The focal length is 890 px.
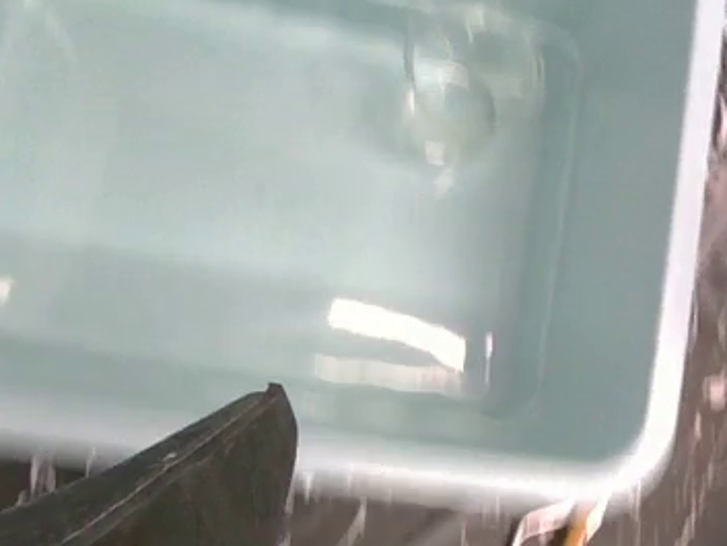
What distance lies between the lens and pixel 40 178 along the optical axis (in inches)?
16.01

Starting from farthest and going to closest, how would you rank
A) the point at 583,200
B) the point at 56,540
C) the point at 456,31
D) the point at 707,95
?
the point at 456,31 > the point at 583,200 > the point at 707,95 > the point at 56,540

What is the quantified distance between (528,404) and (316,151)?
0.149 m

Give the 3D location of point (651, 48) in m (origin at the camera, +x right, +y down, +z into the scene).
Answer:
(0.107, -0.084, 0.320)

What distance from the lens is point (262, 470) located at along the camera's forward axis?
136 mm

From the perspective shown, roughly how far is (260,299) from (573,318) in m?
0.143

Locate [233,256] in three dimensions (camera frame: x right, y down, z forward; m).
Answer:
(-0.054, -0.007, 0.411)

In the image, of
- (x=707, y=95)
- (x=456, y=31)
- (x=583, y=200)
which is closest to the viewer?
(x=707, y=95)

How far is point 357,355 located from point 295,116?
111mm

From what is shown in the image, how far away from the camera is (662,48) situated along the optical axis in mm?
310

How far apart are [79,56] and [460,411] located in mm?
225

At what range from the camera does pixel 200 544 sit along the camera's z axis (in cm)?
11.4

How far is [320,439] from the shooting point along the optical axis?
275 mm

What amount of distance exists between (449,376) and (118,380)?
0.466 feet

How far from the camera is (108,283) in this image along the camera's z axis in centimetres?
40.5

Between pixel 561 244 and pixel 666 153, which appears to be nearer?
pixel 666 153

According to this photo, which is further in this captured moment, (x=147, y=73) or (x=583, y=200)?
(x=147, y=73)

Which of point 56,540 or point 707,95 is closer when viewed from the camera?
point 56,540

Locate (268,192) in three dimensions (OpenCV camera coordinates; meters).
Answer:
(-0.040, -0.036, 0.415)

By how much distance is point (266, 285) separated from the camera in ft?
1.348

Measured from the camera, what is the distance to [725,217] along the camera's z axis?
1.429ft

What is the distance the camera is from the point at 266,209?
414 millimetres

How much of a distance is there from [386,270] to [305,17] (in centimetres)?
11.9
